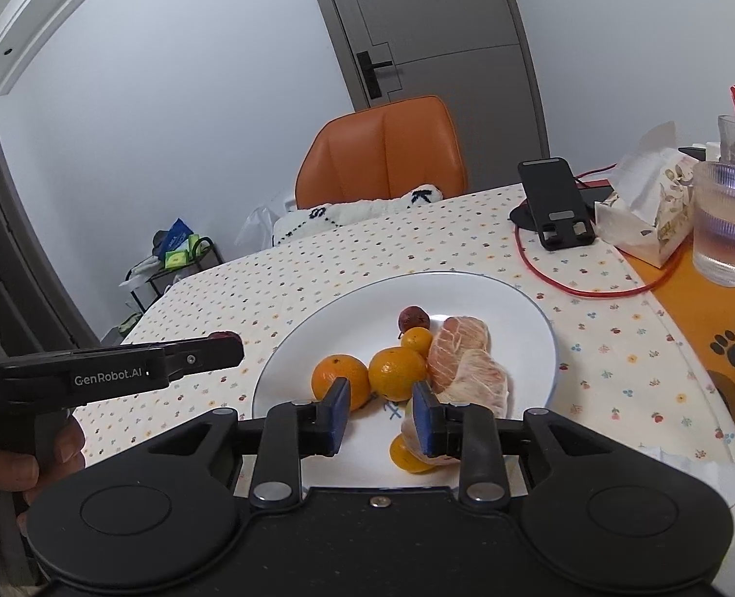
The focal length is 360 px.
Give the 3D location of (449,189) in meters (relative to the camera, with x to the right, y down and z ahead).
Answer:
(0.164, -0.221, 0.698)

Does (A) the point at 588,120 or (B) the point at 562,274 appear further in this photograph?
(A) the point at 588,120

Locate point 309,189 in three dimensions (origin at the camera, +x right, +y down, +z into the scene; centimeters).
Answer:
(-15.2, -28.5, 91.4)

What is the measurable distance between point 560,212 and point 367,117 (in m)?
0.657

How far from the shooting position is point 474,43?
4.323ft

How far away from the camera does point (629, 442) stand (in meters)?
0.155

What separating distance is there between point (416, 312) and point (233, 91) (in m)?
1.767

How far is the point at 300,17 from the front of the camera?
130.4 cm

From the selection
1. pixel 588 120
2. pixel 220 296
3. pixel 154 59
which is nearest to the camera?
pixel 220 296

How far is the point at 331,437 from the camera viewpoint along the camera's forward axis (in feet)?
0.312

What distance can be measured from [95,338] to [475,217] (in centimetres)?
296.6

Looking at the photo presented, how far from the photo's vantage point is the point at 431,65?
55.29 inches

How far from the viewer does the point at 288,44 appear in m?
1.384

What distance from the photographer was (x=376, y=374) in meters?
0.233

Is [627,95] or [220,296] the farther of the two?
[627,95]

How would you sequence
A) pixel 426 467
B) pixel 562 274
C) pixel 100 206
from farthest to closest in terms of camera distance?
1. pixel 100 206
2. pixel 562 274
3. pixel 426 467

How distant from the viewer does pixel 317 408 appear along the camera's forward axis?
10.5 centimetres

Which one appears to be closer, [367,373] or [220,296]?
[367,373]

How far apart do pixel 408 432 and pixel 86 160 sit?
255.8cm

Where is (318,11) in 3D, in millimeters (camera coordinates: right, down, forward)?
(-242, -1336, 1286)

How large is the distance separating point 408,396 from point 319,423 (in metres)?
0.139

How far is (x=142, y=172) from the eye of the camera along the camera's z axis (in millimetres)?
1747

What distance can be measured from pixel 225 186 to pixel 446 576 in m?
2.037
